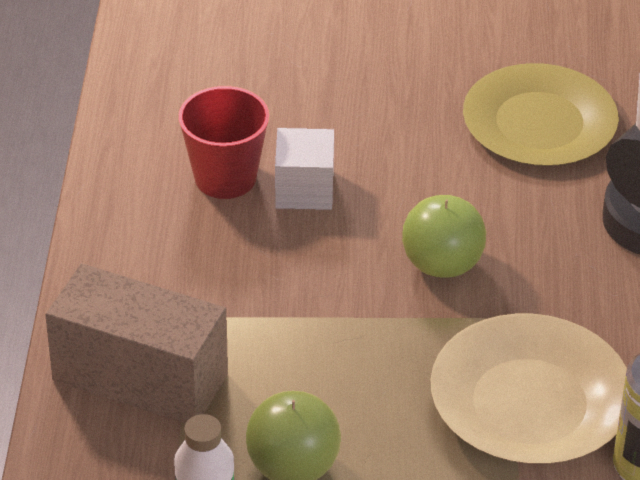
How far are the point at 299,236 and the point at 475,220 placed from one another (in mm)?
185

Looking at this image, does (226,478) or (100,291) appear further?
(100,291)

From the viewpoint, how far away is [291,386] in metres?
2.076

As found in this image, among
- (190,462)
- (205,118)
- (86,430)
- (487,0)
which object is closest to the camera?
(190,462)

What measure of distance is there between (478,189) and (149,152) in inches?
13.31

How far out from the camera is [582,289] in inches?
85.48

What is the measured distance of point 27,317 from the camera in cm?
320.9

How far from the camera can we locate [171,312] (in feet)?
6.623

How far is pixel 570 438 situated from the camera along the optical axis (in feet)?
6.646

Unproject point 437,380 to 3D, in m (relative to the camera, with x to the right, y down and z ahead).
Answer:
(0.107, 0.128, 2.053)

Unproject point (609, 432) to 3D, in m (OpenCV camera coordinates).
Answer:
(0.258, 0.172, 2.010)

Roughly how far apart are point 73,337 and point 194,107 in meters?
0.329

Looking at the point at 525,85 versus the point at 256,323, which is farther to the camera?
the point at 525,85

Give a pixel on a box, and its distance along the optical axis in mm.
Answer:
(137,343), 1992 mm

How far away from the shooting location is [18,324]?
10.497 feet

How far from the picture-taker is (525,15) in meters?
2.475

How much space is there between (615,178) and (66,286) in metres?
0.541

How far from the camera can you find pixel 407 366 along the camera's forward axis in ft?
6.876
